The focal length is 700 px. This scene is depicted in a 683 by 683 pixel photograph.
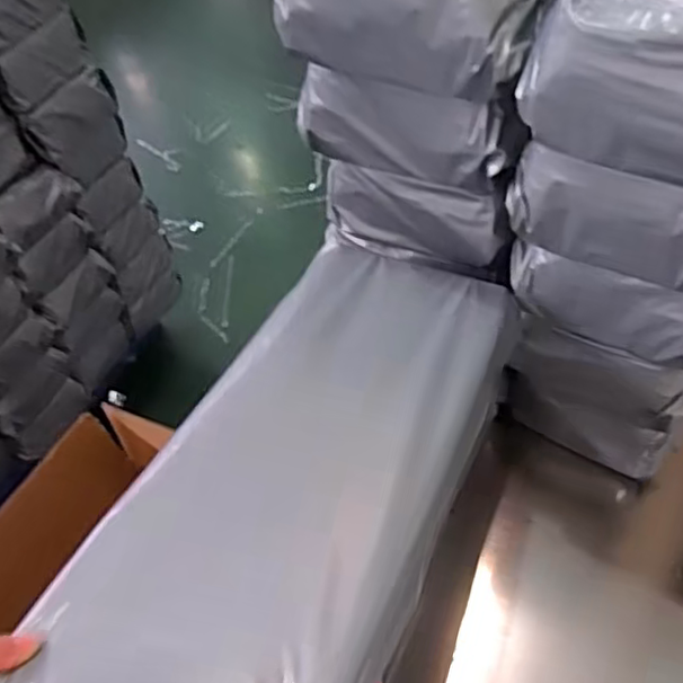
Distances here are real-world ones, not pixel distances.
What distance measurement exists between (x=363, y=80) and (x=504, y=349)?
30.2 cm

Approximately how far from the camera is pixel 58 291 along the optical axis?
1783mm

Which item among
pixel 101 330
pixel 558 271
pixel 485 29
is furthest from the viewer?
pixel 101 330

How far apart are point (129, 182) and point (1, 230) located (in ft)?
1.353

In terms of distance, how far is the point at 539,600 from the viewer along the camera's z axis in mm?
805

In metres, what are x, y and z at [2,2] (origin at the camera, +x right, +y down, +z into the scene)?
(-0.607, -0.593, 1.581)

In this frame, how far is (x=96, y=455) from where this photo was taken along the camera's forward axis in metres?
0.930

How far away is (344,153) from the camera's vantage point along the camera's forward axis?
0.835 m

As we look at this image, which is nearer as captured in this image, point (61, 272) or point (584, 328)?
point (584, 328)

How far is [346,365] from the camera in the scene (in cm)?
65.1

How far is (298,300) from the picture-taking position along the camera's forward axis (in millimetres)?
737

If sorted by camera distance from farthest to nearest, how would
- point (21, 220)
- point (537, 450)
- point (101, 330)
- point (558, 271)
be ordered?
point (101, 330), point (21, 220), point (537, 450), point (558, 271)

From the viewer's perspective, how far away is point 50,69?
5.542 feet

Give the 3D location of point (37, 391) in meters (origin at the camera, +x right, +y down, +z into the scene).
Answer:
(-0.710, 0.147, 1.807)

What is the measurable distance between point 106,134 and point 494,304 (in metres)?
1.386

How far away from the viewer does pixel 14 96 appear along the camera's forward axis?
5.370 feet

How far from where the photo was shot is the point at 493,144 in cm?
73.3

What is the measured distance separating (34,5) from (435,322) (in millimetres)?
1290

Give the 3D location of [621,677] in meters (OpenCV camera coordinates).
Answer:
(0.331, 0.394, 0.725)

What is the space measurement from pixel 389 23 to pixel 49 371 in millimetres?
1418

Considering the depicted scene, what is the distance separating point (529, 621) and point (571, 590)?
6.8 centimetres

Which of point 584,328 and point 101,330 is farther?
point 101,330
